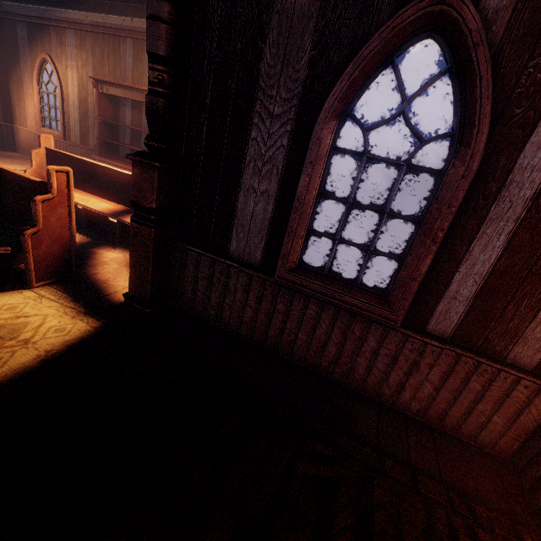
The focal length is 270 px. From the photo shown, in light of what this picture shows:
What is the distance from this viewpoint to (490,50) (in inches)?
67.5

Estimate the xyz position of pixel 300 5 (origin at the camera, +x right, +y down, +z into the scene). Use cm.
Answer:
(22, -197, 201)

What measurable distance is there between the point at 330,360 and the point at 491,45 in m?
2.67

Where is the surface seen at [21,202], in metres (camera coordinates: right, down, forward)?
(-2.91, -0.79, 3.16)

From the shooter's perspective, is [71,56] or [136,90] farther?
[71,56]

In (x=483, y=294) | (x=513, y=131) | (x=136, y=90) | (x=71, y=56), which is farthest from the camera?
(x=71, y=56)

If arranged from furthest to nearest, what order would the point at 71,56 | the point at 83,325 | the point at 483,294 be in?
the point at 71,56 → the point at 83,325 → the point at 483,294

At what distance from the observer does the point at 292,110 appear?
223 cm

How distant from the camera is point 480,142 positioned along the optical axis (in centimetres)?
180

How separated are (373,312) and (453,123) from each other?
60.2 inches

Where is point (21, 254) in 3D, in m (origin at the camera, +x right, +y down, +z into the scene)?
(-3.08, -0.20, 3.34)

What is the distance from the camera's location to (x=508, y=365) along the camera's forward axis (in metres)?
2.18

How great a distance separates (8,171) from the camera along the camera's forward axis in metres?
3.08

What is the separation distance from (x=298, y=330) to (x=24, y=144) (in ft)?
39.1

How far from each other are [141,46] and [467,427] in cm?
961

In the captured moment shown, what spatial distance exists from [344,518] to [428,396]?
4.36 feet

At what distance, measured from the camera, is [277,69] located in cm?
219

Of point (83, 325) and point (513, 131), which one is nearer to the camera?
point (513, 131)

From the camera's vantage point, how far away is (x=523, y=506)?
80.3 inches

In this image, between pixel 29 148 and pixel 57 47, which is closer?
pixel 57 47

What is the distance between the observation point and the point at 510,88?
1729mm

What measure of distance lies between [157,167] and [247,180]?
0.79 m

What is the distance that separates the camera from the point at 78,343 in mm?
2418
